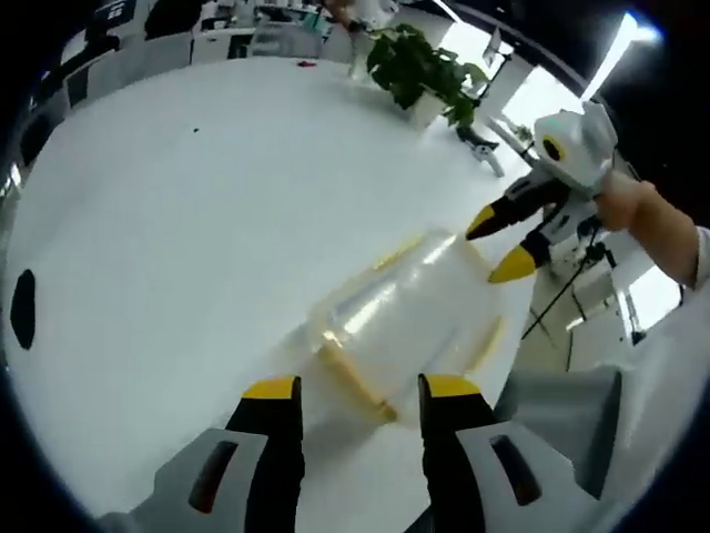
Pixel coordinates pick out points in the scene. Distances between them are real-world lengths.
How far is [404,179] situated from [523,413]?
0.409 meters

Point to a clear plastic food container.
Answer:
(405, 317)

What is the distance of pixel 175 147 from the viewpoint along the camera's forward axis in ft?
0.777

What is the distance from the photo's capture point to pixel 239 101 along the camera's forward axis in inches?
13.93

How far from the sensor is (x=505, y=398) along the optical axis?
0.242 metres

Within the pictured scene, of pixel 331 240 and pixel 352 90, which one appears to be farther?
pixel 352 90

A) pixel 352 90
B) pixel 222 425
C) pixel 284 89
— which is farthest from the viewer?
pixel 352 90

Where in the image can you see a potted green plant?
(422,67)

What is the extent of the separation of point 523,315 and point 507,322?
0.198ft

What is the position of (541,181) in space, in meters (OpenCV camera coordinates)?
(0.190, -0.090, 0.181)

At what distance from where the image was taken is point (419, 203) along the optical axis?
361 mm

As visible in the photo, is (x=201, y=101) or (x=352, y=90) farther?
(x=352, y=90)

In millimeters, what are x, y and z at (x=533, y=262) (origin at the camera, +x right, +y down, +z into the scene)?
(153, -4, 169)

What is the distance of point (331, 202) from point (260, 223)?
9.5cm

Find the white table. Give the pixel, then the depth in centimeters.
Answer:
(166, 244), 17.6 centimeters

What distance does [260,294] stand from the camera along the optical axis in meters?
0.195

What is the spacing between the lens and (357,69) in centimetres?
65.0

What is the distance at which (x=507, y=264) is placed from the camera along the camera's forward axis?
18.5cm

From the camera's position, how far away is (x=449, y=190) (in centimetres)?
43.3

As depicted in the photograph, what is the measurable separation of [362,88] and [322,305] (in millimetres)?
782
